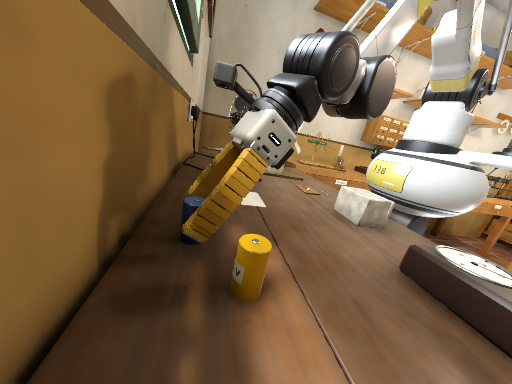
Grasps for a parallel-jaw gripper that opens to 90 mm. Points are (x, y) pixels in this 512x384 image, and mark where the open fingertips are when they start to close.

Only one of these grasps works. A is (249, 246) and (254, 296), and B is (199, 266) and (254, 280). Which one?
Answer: A

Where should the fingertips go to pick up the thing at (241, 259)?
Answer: [[224, 260], [276, 273]]

